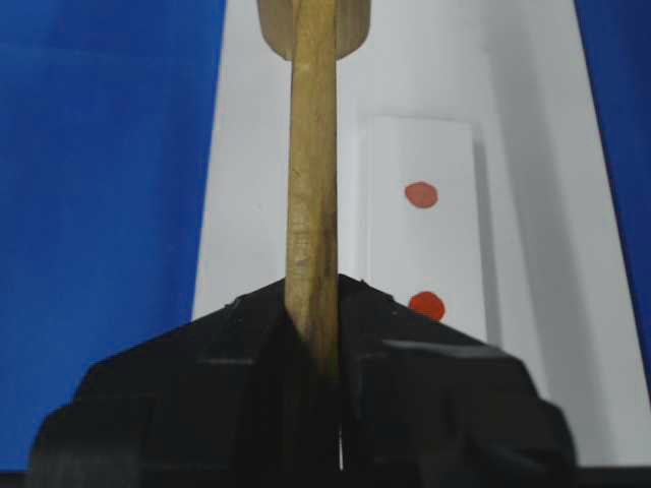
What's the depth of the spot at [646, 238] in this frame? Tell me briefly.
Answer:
Estimated at 36.2 cm.
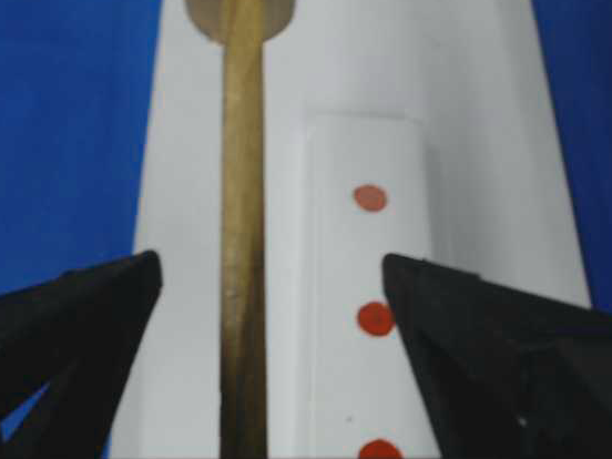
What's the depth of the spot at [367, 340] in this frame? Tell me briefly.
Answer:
Estimated at 31.6 cm.
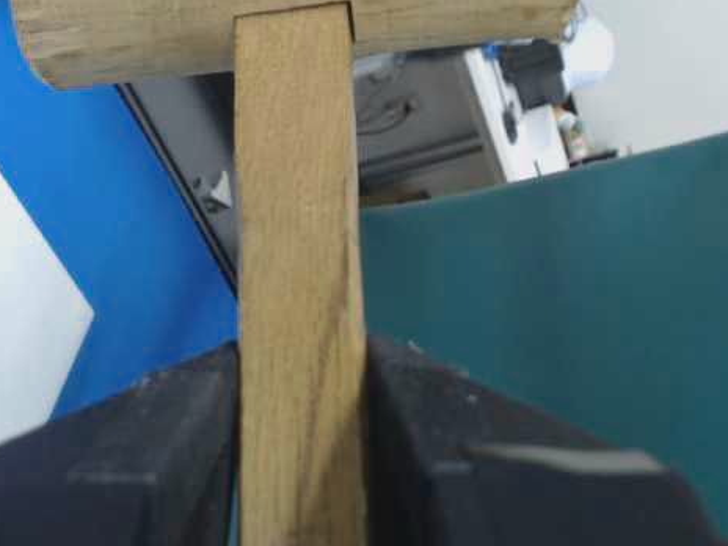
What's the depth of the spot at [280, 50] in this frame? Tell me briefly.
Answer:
Estimated at 15.4 cm.
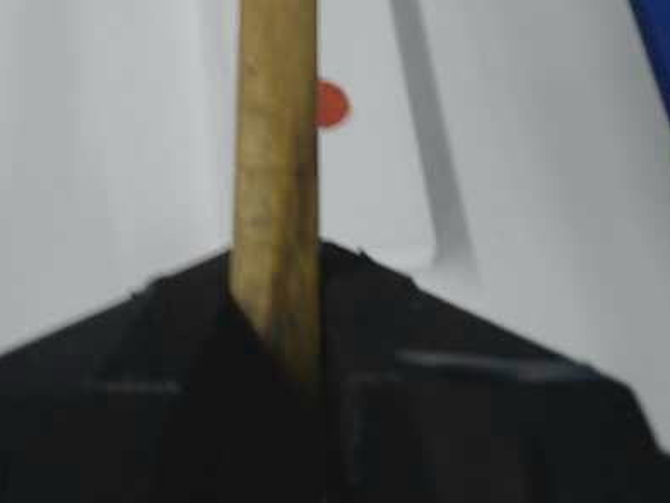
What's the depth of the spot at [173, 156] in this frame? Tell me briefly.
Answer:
Estimated at 34.7 cm.
